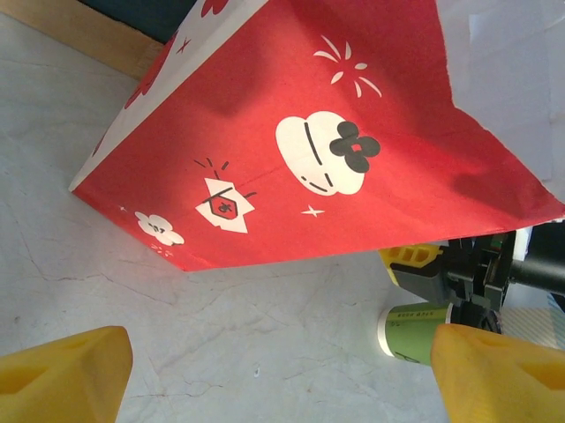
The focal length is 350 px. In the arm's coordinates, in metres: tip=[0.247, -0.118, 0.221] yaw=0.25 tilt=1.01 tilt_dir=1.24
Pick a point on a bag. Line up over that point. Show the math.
Bag: at (309, 159)
Where the gripper would land: (85, 336)
Offset right in the image ≈ 0.019 m
Offset up in the image ≈ 0.064 m
Image right, in the arm's axes = (cos(yaw), sin(yaw)) = (cos(0.25), sin(0.25)) = (0.969, 0.247)
Image up, in the arm's axes = (-sin(yaw), cos(yaw)) = (-0.247, 0.969)
Move = offset right × image right + offset up × image up = 0.019 × (0.969, 0.247) + 0.064 × (-0.247, 0.969) = (0.003, 0.067) m
Goal = tip + move = (0.247, -0.118) + (0.003, 0.067) = (0.250, -0.051) m
Distance to move = √(0.003² + 0.067²) = 0.067 m
Lined up to begin with (within 0.02 m)? 0.067 ≥ 0.02, so no
